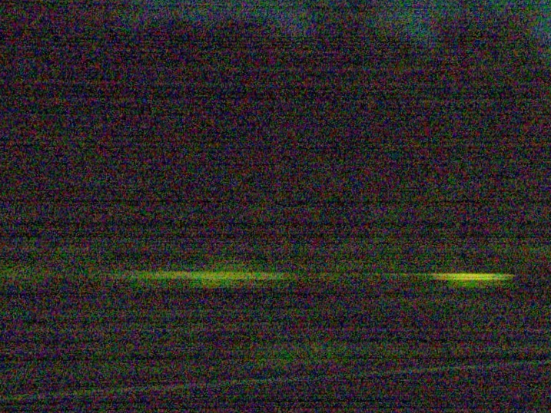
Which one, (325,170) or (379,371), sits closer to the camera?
(379,371)

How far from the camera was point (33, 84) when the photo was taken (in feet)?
112

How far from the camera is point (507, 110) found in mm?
44669

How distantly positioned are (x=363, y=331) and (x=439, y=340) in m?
1.34

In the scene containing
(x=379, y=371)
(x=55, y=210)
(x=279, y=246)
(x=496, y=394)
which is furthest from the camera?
(x=279, y=246)

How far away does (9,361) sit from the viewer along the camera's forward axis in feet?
31.9

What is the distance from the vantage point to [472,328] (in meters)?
13.6

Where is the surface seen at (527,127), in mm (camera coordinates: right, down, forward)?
(15038, -4542, 44378)

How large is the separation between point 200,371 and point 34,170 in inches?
931

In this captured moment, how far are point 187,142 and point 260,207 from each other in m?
4.58

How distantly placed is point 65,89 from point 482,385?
1111 inches

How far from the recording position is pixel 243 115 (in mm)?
37601

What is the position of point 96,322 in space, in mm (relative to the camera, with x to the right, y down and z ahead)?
(-2428, 1533, 10536)

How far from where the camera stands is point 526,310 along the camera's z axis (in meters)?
14.1

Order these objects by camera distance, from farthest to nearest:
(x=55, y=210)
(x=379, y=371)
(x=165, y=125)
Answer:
(x=165, y=125) → (x=55, y=210) → (x=379, y=371)

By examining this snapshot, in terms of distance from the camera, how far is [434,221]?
4244 cm

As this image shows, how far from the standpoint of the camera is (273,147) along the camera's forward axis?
39.1 m

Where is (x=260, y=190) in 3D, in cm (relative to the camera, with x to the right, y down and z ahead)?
(-67, -73, 3810)

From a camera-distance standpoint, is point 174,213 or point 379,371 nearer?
point 379,371

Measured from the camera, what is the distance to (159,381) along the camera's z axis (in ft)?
30.9

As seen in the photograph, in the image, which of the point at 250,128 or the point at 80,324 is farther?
the point at 250,128

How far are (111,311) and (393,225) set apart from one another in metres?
31.5

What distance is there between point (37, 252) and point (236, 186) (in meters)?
9.39
